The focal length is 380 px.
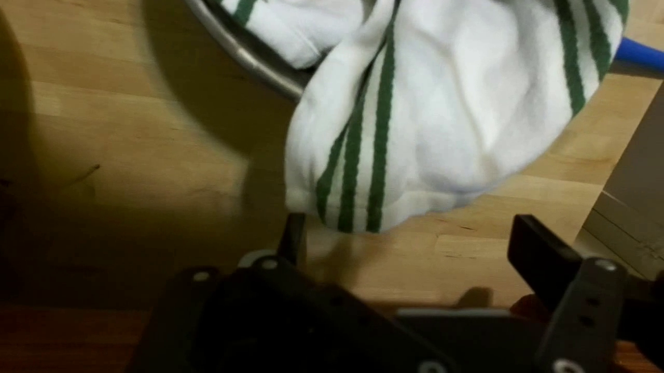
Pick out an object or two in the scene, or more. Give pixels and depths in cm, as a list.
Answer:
- towel [456, 98]: 16.7 cm

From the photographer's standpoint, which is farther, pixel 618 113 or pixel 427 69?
pixel 618 113

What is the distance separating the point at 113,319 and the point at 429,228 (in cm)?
27.4

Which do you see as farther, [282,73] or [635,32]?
[635,32]

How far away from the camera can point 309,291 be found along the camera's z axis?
94 millimetres

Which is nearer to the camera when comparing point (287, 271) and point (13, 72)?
point (287, 271)

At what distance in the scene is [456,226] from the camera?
0.375 metres

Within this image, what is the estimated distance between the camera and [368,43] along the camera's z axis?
0.569ft

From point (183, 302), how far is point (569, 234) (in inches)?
16.10

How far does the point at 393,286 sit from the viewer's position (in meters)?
0.405

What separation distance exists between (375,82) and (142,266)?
0.935ft

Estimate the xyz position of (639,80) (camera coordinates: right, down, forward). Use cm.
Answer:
(25.7, -9.1, 32.1)

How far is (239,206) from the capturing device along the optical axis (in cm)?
32.7

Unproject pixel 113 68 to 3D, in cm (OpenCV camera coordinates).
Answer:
(-15.3, -8.3, 26.4)

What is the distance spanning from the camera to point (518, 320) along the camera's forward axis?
0.094 metres

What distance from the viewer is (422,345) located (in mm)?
74

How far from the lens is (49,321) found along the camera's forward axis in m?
0.191

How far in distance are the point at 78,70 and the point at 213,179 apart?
118 mm
